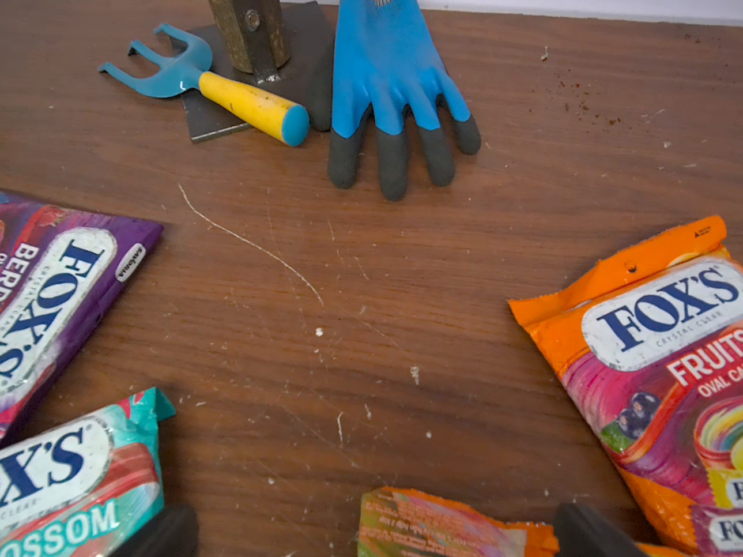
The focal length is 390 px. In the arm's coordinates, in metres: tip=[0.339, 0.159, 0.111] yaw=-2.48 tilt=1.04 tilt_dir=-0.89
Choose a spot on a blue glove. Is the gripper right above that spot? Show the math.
Blue glove: pixel (393, 79)
Going straight down, the gripper lands at: (369, 548)
Gap right in the image ≈ 0.022 m
Gap up in the image ≈ 0.282 m
Image right, in the arm's axes = (cos(yaw), sin(yaw)) = (cos(-2.48), sin(-2.48)) = (-0.789, -0.614)
Image up, in the arm's axes = (-sin(yaw), cos(yaw)) = (0.614, -0.789)
Move = gap right × image right + gap up × image up = 0.022 × (-0.789, -0.614) + 0.282 × (0.614, -0.789) = (0.156, -0.236) m
New position = tip + move = (0.339, 0.159) + (0.156, -0.236) = (0.495, -0.077) m
Length of the move = √(0.156² + (-0.236)²) = 0.283 m
Lined up (within 0.02 m)? 0.283 ≥ 0.02, so no
